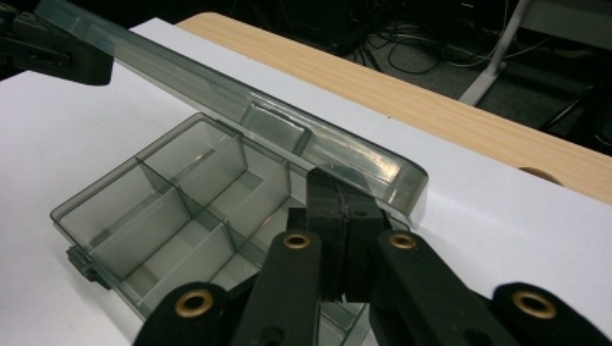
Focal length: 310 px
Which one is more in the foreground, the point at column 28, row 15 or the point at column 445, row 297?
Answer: That's the point at column 445, row 297.
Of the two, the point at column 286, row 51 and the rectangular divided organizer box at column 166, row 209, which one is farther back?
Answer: The more distant is the point at column 286, row 51.
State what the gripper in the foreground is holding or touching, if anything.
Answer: The gripper's fingers look closed in front of the organizer box, and no held object is clearly visible between them.
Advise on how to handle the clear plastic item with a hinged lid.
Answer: Grip it gently by its rim and avoid forcing the lid or squeezing the thin plastic walls.
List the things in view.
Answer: In view are an open translucent divided box, black gripper fingers, another dark gripper-like part at the upper left, a white surface, a light wooden table edge, and cables in the background.
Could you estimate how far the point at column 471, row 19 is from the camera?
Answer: Depth: 1655 mm.
